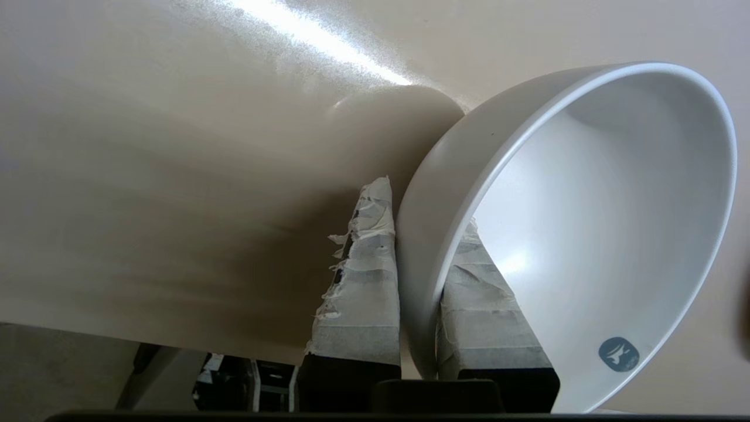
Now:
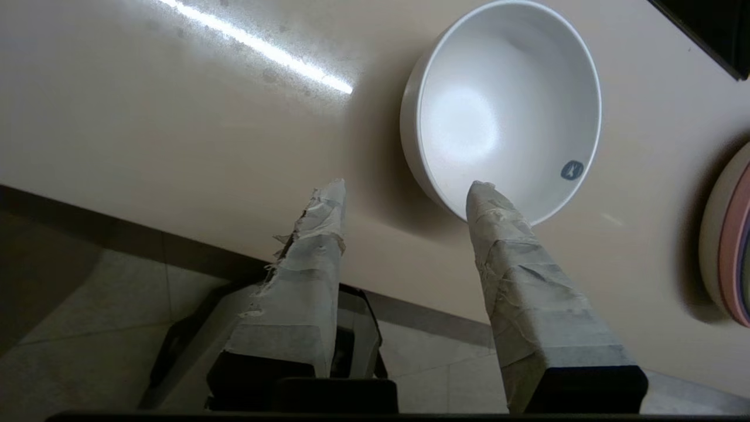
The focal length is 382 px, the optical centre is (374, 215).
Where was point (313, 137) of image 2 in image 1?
[268, 213]
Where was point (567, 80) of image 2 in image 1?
[672, 147]
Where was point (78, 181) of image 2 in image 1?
out of view
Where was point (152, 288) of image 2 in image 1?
hidden
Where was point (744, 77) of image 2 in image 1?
out of view
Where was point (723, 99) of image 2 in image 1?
out of view
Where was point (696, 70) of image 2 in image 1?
out of view
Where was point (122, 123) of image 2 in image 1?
out of view
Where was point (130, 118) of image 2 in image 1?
out of view
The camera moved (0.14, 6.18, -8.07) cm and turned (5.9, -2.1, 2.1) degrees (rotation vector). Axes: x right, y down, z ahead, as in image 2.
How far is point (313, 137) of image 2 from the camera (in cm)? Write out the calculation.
In image 1: (268, 213)
Lens distortion: small
Corrected for the turn = (268, 213) rotated by (-5.9, 2.1, -2.1) degrees = (283, 256)
Shift in y = 256 - 137 = 119 px
Pixels from centre = 256 - 215 = 41 px
Depth = (focal length * move down - pixels from centre * move ahead) / shift = (382 * 6.18 - 41 * (-8.07)) / 119 = (2360.76 - (-330.87)) / 119 = 2691.63 / 119 = 22.6 cm
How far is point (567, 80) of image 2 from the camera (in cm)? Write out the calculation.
In image 1: (672, 147)
Lens distortion: small
Corrected for the turn = (672, 147) rotated by (-5.9, 2.1, -2.1) degrees = (689, 174)
Shift in x = 689 - 567 = 122 px
Pixels from centre = 689 - 374 = 315 px
Depth = (focal length * move right - pixels from centre * move ahead) / shift = (382 * 0.14 - 315 * (-8.07)) / 122 = (53.48 - (-2542.05)) / 122 = 2595.53 / 122 = 21.3 cm
